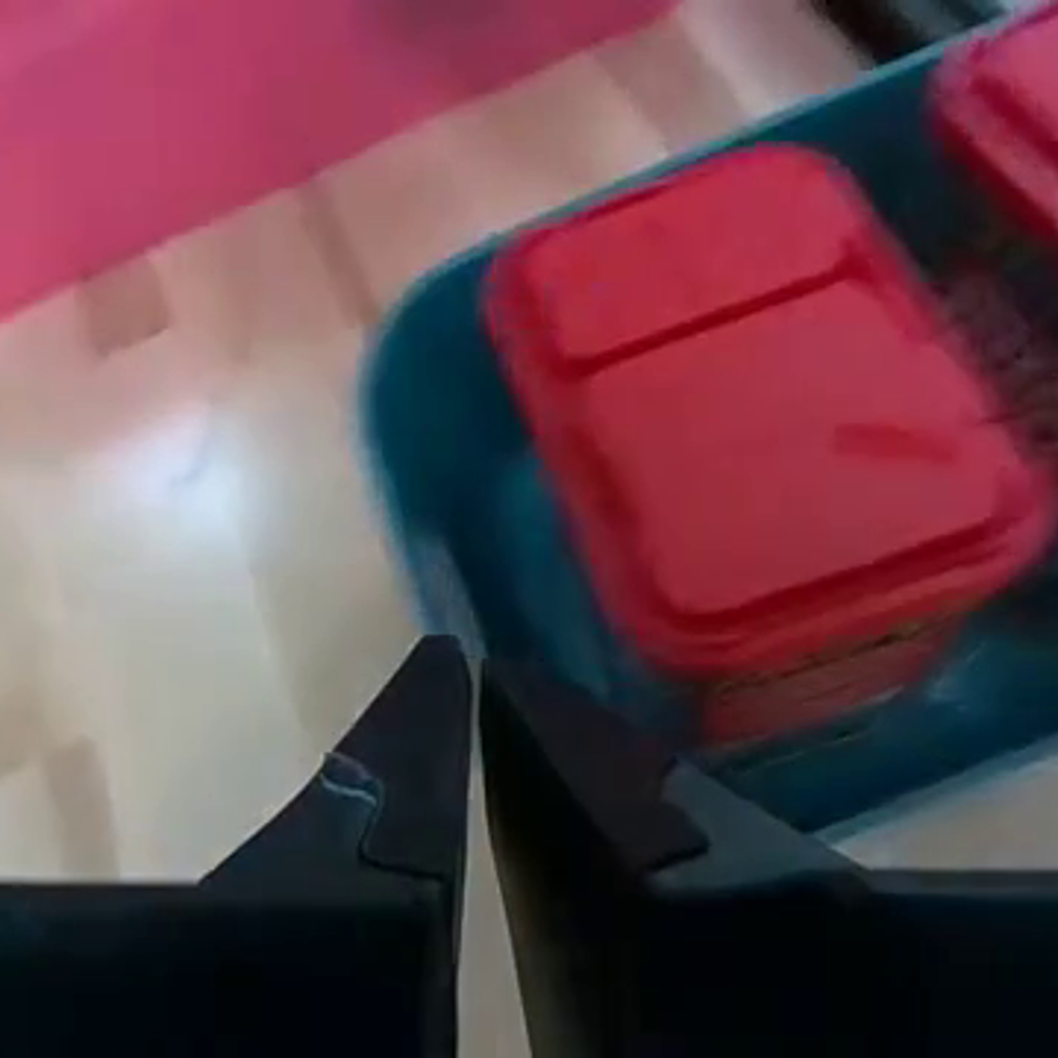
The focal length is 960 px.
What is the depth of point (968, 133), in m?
0.12
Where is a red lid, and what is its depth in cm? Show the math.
Position in the image: (809, 504)
Edges: (562, 497), (948, 339)
Size in the image = √((948 - 562)² + (497 - 339)²) = 417 px
Real size ≈ 4.7 cm
Distance from the camera = focal length · real size / size in the image = 960 · 4.7 / 417 = 10.8 cm
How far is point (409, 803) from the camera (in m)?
0.07
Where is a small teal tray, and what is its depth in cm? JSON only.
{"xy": [1027, 686], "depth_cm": 16.0}
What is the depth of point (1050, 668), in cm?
16.0
